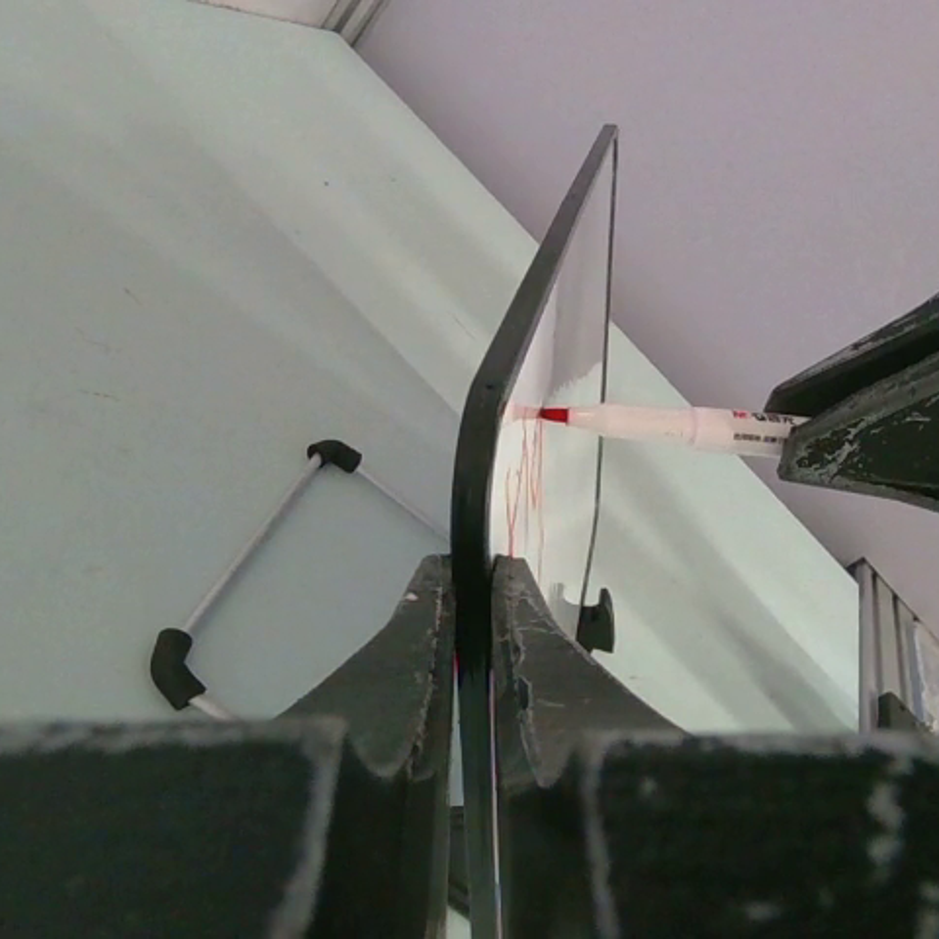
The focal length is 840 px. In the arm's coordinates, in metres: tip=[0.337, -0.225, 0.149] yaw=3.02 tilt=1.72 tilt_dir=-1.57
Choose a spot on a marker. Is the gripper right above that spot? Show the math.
Marker: pixel (722, 431)
Going straight down, the gripper lands at: (142, 886)
Error right in the picture ≈ 0.048 m
Error up in the picture ≈ 0.052 m
Picture right, in the arm's axes = (cos(yaw), sin(yaw)) = (cos(3.02), sin(3.02)) = (-0.993, 0.121)
Picture up, in the arm's axes = (-sin(yaw), cos(yaw)) = (-0.121, -0.993)
Move = error right × picture right + error up × picture up = 0.048 × (-0.993, 0.121) + 0.052 × (-0.121, -0.993) = (-0.054, -0.046) m
New position = tip + move = (0.337, -0.225) + (-0.054, -0.046) = (0.283, -0.271) m
Length of the move = √((-0.054)² + (-0.046)²) = 0.071 m
Lined up (within 0.02 m)? 0.071 ≥ 0.02, so no
